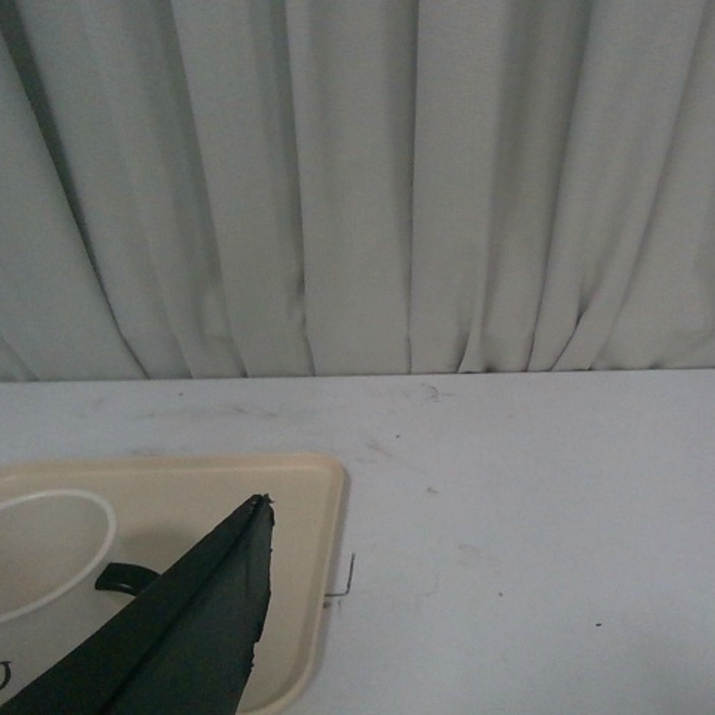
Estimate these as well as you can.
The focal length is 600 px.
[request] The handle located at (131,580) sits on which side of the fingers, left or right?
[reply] left
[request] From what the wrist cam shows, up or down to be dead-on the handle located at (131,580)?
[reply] down
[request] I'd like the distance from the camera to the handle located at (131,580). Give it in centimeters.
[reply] 30.6 centimetres
